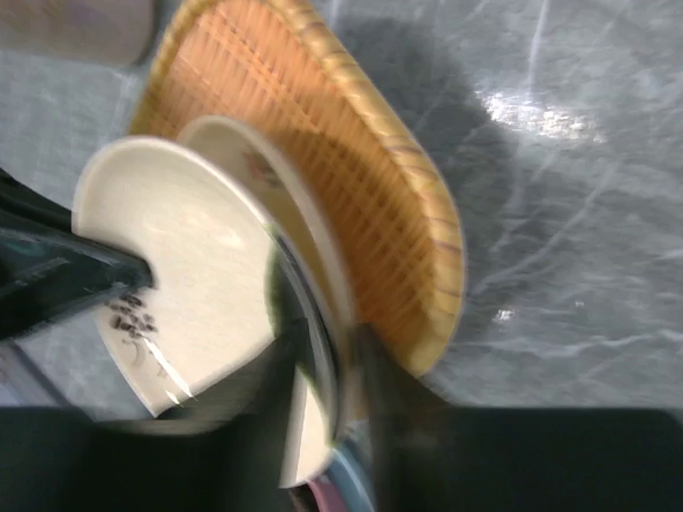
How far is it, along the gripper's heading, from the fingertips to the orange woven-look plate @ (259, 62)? 11.7 cm
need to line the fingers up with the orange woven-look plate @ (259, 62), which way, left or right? left
